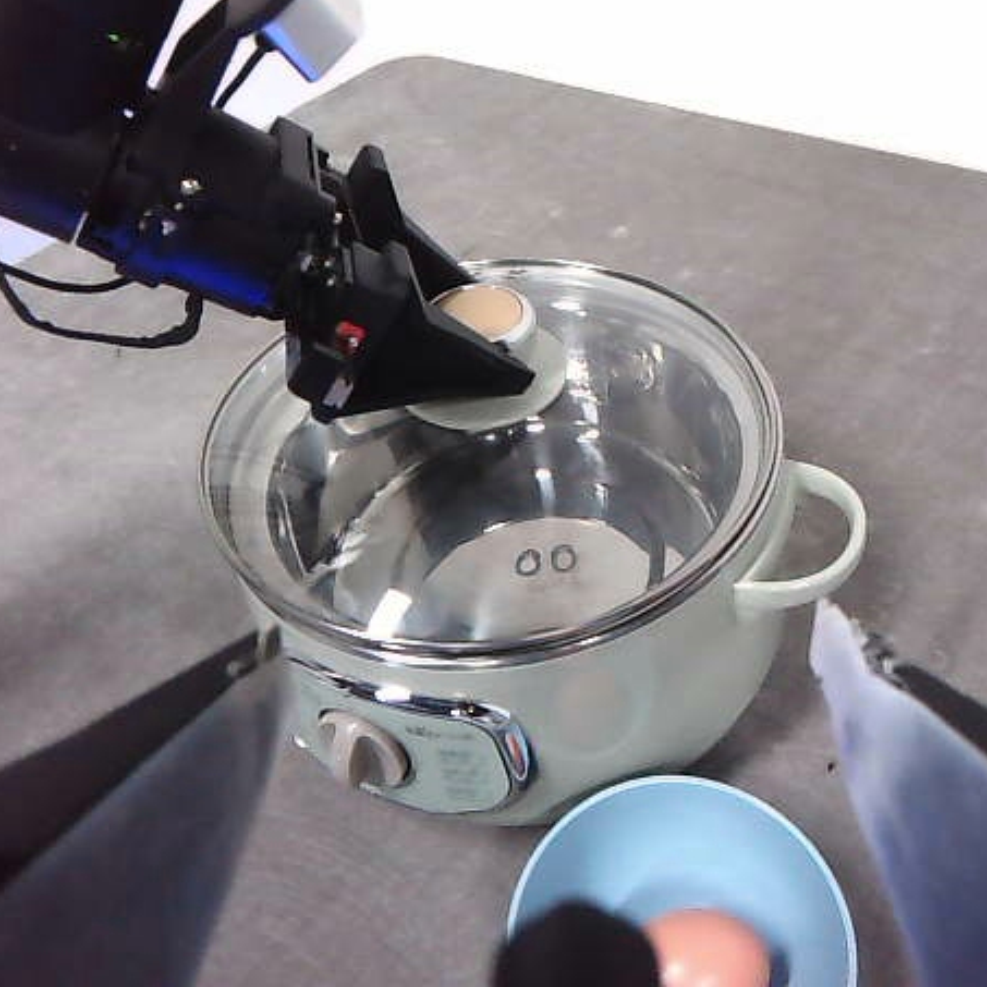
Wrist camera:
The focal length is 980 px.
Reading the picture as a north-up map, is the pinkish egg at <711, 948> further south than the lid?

Yes

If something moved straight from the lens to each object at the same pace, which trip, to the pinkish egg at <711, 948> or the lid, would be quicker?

The pinkish egg

